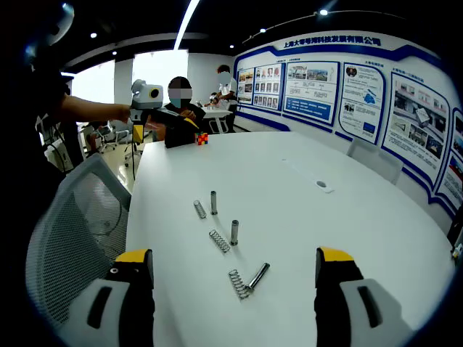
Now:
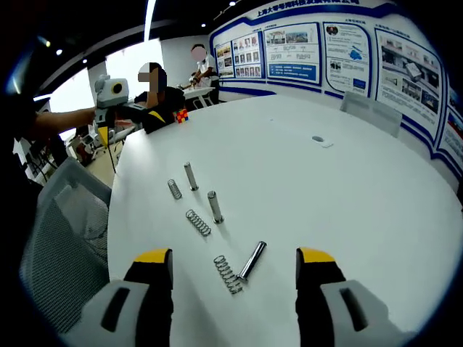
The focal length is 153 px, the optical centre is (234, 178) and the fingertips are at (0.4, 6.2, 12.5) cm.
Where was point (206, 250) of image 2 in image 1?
[224, 263]
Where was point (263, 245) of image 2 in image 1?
[267, 266]
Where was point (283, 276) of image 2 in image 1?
[281, 290]
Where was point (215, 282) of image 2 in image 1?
[228, 289]
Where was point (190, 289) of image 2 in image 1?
[206, 293]
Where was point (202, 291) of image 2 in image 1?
[216, 295]
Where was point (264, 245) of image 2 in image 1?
[268, 265]
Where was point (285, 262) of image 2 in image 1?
[286, 280]
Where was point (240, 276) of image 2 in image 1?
[248, 286]
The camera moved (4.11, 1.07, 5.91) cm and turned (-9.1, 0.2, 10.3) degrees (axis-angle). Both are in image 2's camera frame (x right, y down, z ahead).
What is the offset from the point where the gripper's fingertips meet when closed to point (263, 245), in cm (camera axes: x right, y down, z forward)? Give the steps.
In image 1: (267, 266)
Lens distortion: too large to triangulate
Estimated depth: about 18.4 cm
Right of the camera: about 3.7 cm
Down from the camera: about 8.7 cm
Offset = (right, down, depth) - fingertips = (3.7, 8.7, 18.4) - (0.4, 6.2, 12.5) = (3.3, 2.5, 5.9) cm
Between the fingers? no
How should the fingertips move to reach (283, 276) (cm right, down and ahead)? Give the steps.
In image 1: (281, 290)
Lens distortion: too large to triangulate
Estimated depth: about 15.2 cm
Right of the camera: about 5.9 cm
Down from the camera: about 11.8 cm
Offset = (right, down, depth) - fingertips = (5.9, 11.8, 15.2) - (0.4, 6.2, 12.5) = (5.5, 5.6, 2.7) cm
Between the fingers? no
